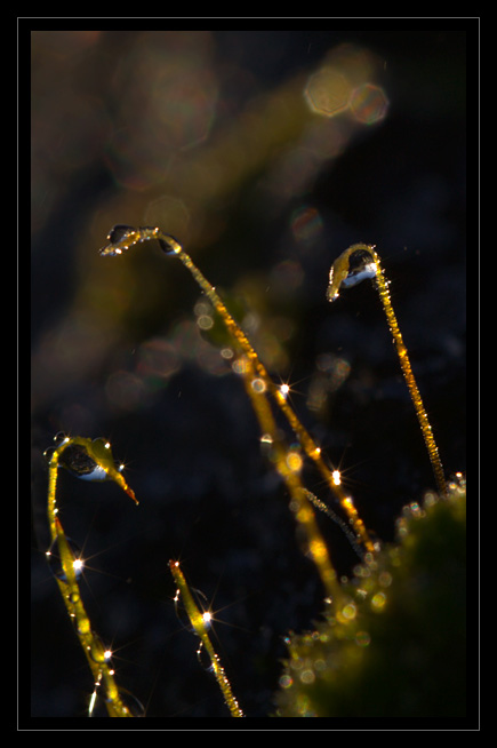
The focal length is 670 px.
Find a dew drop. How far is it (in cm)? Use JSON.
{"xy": [81, 463], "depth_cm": 2.7}
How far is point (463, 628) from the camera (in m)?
0.017
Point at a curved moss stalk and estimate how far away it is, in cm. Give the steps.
Location: (243, 344)
Opposite edges: (125, 225), (374, 550)
Span in pixels = sqrt((374 - 125)**2 + (550 - 225)**2) = 409 px
Actual span ~ 1.7 cm
Distance from the camera = focal length * actual span / span in pixels = 670 * 1.7 / 409 = 2.8 cm
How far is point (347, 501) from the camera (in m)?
0.028
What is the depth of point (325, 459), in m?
0.029
